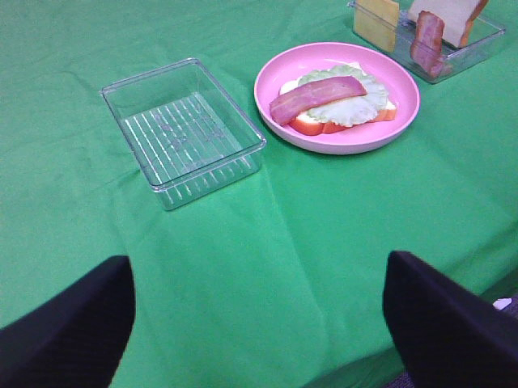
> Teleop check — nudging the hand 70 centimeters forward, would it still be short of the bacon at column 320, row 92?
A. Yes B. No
B
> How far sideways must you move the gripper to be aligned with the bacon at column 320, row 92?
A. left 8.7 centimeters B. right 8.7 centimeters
B
